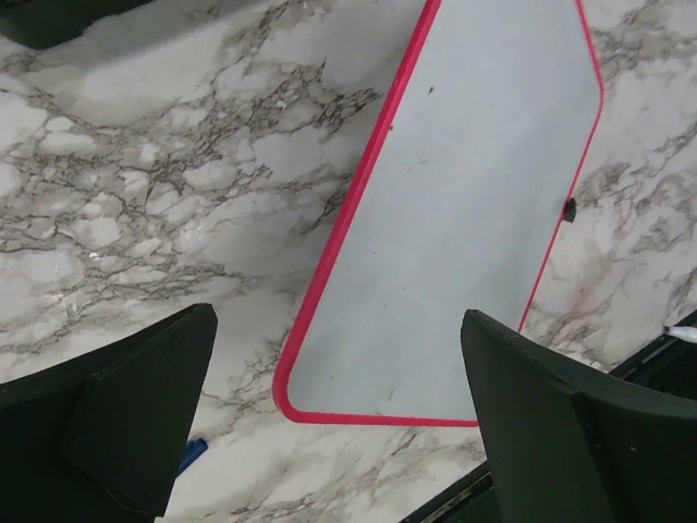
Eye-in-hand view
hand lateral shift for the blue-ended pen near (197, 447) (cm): left: 11.9
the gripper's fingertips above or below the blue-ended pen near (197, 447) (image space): above
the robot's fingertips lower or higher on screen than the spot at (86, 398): higher
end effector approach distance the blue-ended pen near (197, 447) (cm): 2.7
